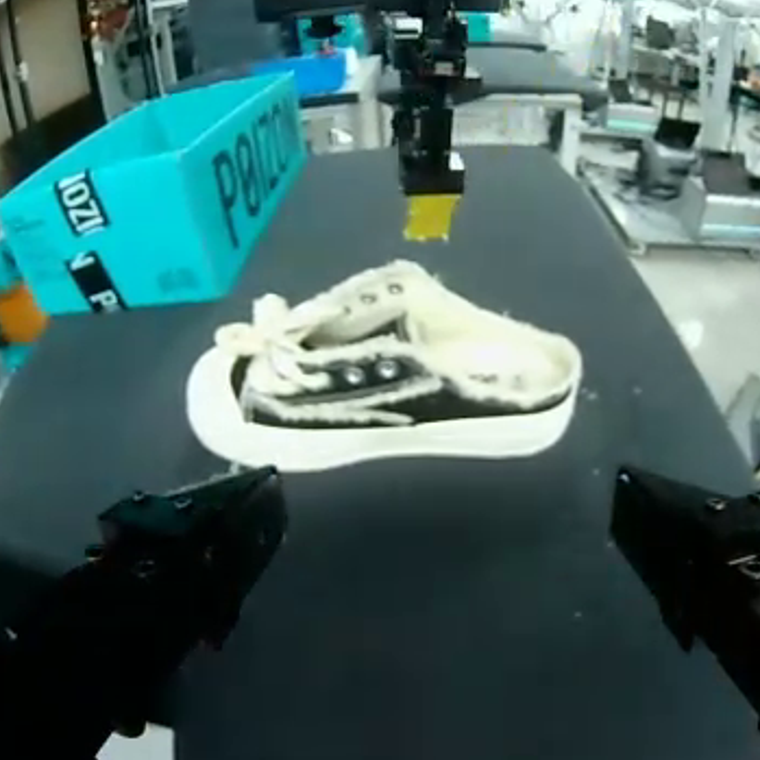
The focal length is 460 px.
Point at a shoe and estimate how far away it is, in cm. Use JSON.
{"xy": [386, 366], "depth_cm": 23.2}
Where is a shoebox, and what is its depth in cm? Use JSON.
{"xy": [151, 214], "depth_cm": 35.0}
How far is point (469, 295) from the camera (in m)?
0.421
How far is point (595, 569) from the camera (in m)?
0.220
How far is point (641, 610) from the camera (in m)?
0.197
